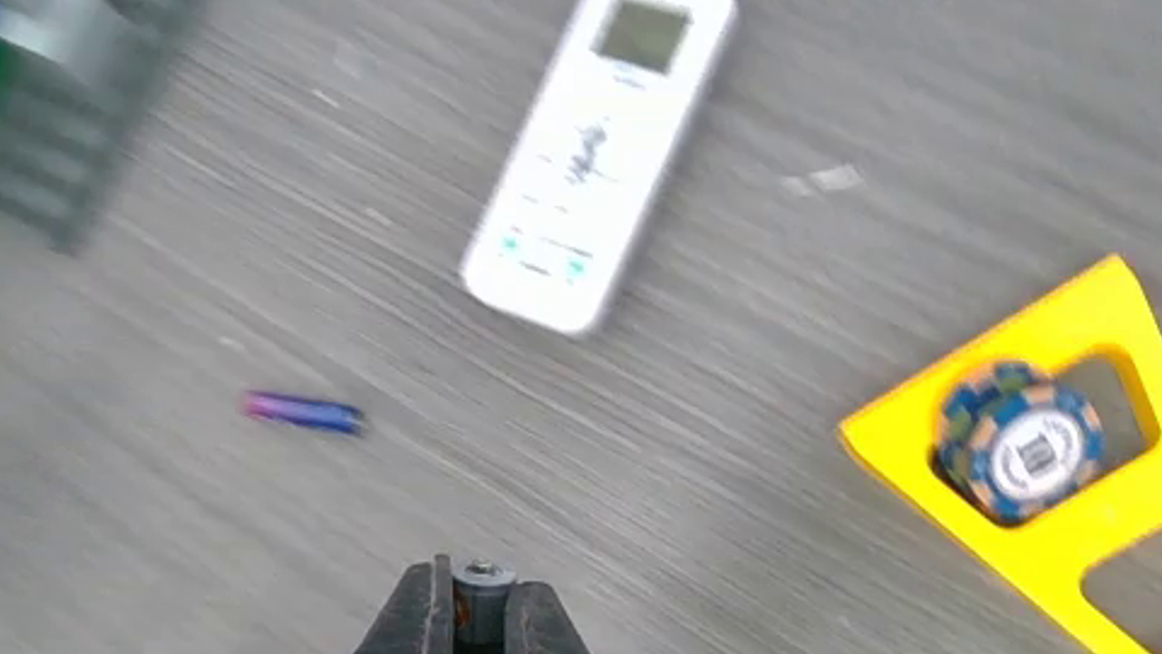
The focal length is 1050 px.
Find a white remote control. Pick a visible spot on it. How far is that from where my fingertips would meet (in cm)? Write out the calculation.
Where the fingertips would meet: pixel (480, 602), depth ~ 14.9 cm
White remote control: pixel (642, 42), depth ~ 35.4 cm
Ahead = object depth - fingertip depth = 35.4 - 14.9 = 20.5 cm
Right of the fingertips ~ 5.1 cm
Down from the fingertips ~ -16.7 cm
Distance = sqrt(ahead**2 + right**2 + down**2) = sqrt(20.5**2 + 5.1**2 + (-16.7)**2) = 26.9 cm
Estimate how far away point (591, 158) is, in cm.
35.1
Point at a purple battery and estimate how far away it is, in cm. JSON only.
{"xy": [286, 408], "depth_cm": 38.3}
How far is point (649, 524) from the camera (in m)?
0.35
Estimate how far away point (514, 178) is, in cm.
35.8
